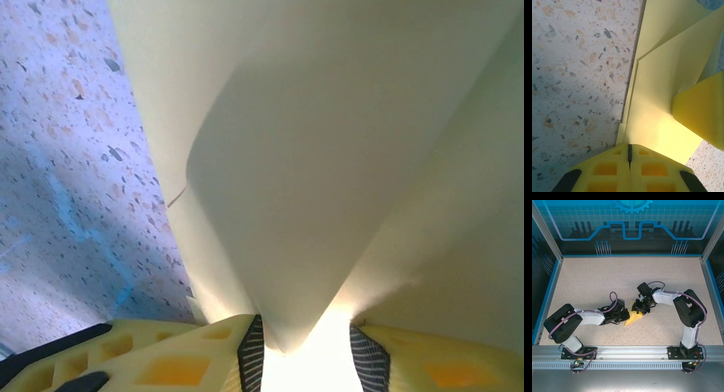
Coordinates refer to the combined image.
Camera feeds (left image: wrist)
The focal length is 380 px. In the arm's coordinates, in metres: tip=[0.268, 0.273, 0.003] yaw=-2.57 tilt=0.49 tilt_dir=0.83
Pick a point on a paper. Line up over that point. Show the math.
Paper: pixel (337, 152)
Going straight down, the gripper lands at: (319, 325)
Offset right in the picture ~ 0.004 m
Offset up in the picture ~ 0.050 m
Picture right, in the arm's axes = (cos(yaw), sin(yaw)) = (cos(-2.57), sin(-2.57)) = (-0.841, -0.541)
Picture up, in the arm's axes = (-sin(yaw), cos(yaw)) = (0.541, -0.841)
Move = offset right * picture right + offset up * picture up = 0.004 * (-0.841, -0.541) + 0.050 * (0.541, -0.841) = (0.024, -0.044) m
Target = tip + move = (0.268, 0.273) + (0.024, -0.044) = (0.292, 0.229) m
Distance to move = sqrt(0.024**2 + (-0.044)**2) = 0.050 m
Already lined up (within 0.02 m)? 0.050 >= 0.02, so no
